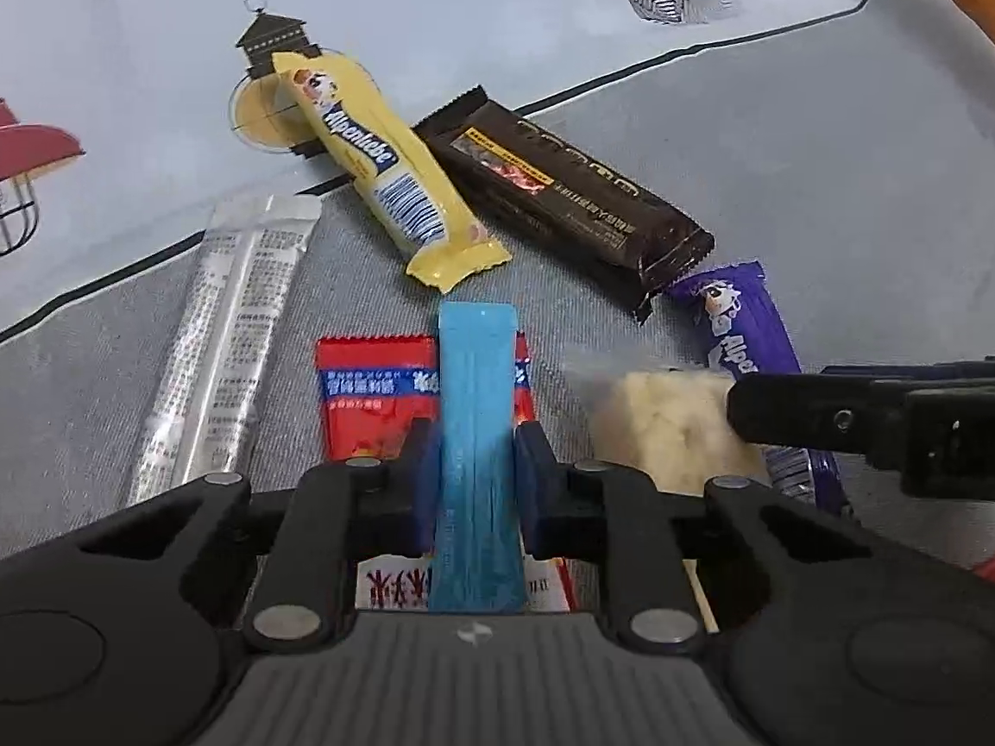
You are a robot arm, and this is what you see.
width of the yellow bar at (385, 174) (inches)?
1.1
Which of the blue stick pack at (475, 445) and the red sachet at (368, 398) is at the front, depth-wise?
blue stick pack
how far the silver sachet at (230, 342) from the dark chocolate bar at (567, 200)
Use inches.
4.9
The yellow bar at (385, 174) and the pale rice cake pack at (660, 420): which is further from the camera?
yellow bar
